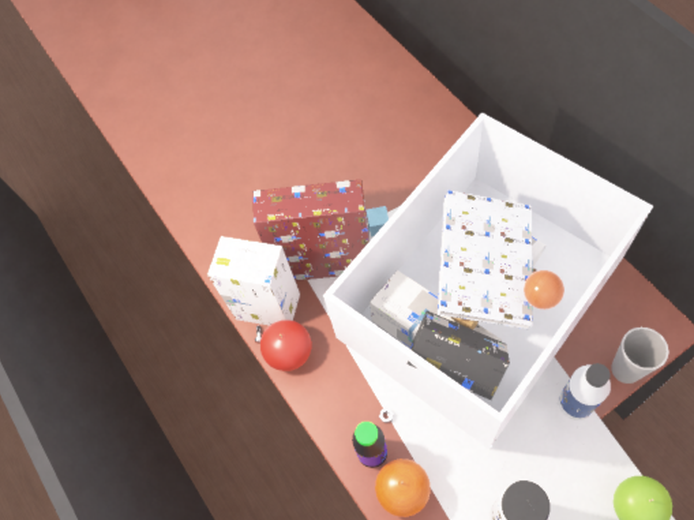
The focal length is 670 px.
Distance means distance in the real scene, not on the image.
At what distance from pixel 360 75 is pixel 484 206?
18.66 inches

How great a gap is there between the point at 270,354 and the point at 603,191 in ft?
1.856

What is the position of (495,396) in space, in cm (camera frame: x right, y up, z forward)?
(23.1, -21.2, 103.8)

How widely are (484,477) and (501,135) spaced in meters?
0.531

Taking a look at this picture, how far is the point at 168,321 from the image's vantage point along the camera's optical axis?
2.029m

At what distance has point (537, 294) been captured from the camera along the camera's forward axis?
36.96 inches

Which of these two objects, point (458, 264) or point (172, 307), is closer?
point (458, 264)

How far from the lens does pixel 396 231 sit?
40.78 inches

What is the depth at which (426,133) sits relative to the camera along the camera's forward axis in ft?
4.219

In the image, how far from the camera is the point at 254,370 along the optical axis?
6.337 feet

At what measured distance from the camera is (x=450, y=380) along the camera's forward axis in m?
0.887

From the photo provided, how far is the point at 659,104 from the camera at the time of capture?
1.012 meters

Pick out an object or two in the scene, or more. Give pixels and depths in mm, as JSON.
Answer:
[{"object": "box", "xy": [254, 281], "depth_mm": 979}, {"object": "bottle", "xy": [585, 392], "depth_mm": 916}, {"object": "cup", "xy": [641, 354], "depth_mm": 1019}]

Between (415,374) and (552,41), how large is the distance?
62.1 centimetres

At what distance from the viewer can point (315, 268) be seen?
1129 millimetres

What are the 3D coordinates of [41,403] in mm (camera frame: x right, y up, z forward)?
(-485, -228, 1082)

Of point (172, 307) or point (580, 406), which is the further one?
point (172, 307)
